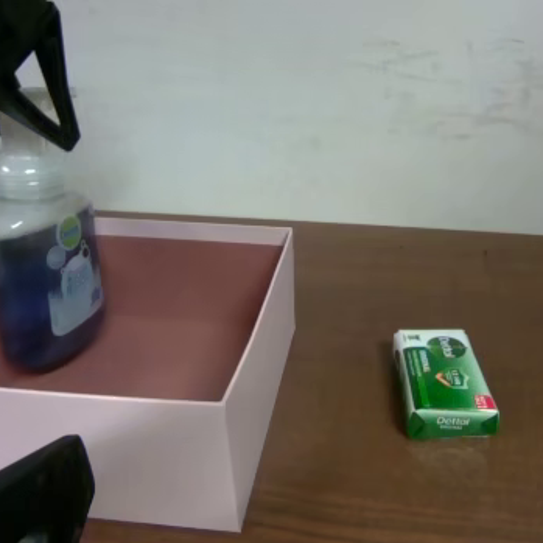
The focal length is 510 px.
<question>whats the distance gripper tips -> the green soap pack at pixel x=447, y=391
Roughly is fine. Write numbers in words.</question>
<answer>Two hundred forty-four millimetres</answer>
<question>Determine the axial distance between the fingertips and the blue soap bottle at pixel x=35, y=220. Roughly is fine. Write numbers in words.</question>
<answer>Two hundred fourteen millimetres</answer>
<question>Checking alignment with the blue soap bottle at pixel x=35, y=220: does the arm go left or right?</question>
<answer>Left</answer>
